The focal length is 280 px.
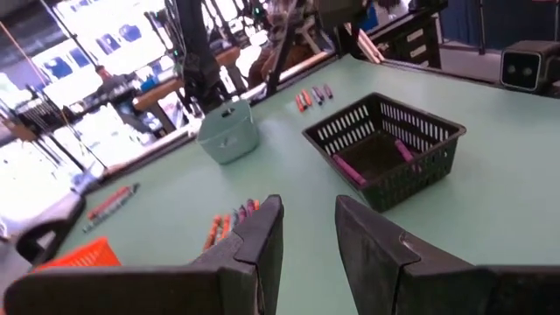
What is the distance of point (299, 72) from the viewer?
70.8cm

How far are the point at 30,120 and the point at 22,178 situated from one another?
0.770m

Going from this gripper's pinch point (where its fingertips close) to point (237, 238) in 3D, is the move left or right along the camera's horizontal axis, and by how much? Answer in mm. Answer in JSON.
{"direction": "left", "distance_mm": 21}

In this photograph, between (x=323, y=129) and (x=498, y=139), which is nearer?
(x=498, y=139)

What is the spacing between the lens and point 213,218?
39.1cm

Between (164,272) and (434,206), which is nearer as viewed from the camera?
(164,272)

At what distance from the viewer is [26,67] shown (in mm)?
2682

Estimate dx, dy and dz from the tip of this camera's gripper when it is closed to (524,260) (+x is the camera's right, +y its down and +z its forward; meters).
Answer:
(0.156, 0.050, 0.083)

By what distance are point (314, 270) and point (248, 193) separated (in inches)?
6.91

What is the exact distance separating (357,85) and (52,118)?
320.7 centimetres

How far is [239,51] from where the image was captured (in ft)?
5.682

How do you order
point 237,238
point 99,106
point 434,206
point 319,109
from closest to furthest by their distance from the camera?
point 237,238 < point 434,206 < point 319,109 < point 99,106

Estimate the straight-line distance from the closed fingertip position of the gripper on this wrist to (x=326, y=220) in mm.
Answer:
200

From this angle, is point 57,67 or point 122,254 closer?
point 122,254

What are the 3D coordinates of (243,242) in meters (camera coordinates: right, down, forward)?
(-0.009, 0.020, 0.069)

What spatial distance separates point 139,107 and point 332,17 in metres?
1.497

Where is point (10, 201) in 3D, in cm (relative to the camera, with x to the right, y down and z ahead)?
(-285.4, 43.1, 293.6)

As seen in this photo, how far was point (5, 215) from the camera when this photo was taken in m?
2.876

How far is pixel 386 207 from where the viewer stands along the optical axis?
0.273 meters

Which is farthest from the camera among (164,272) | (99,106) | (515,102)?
(99,106)

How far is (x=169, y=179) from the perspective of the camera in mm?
558

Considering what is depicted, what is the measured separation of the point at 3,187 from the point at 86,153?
2.892 ft

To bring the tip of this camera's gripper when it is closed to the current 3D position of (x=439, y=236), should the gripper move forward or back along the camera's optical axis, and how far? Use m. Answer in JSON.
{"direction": "forward", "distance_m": 0.123}

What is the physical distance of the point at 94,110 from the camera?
279.6 centimetres

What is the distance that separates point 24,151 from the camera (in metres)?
2.909

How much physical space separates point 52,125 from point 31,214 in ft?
3.109

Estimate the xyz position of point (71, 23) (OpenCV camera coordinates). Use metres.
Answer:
(-2.047, -1.329, 2.713)
